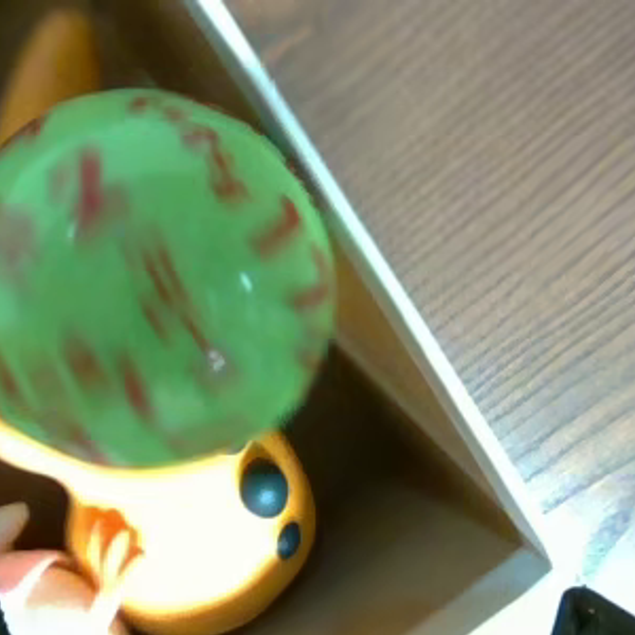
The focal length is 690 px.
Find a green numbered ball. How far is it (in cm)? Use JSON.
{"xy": [144, 271], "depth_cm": 9.5}
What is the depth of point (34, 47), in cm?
13.2
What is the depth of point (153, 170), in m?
0.097
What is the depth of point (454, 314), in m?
0.226
